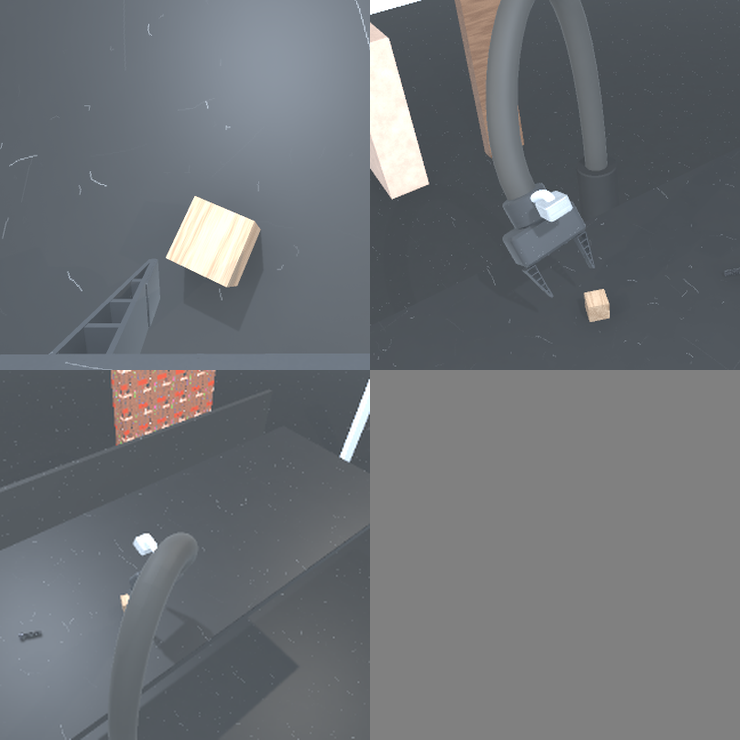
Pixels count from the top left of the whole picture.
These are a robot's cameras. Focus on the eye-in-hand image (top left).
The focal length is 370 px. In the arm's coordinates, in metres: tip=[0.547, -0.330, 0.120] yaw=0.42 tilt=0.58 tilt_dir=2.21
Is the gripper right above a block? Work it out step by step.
Block: at (214, 242)
Where the gripper would land: (276, 278)
Offset right in the image: about -0.029 m
Offset up in the image: about 0.017 m
Image right, in the arm's axes = (cos(yaw), sin(yaw)) = (cos(0.42), sin(0.42)) = (0.913, 0.408)
Image up, in the arm's axes = (-sin(yaw), cos(yaw)) = (-0.408, 0.913)
Move = offset right * image right + offset up * image up = -0.029 * (0.913, 0.408) + 0.017 * (-0.408, 0.913) = (-0.033, 0.004) m
New position = tip + move = (0.547, -0.330) + (-0.033, 0.004) = (0.514, -0.326) m
Distance to move = sqrt((-0.033)^2 + 0.004^2) = 0.033 m
Lined up (within 0.02 m)? 0.033 >= 0.02, so no
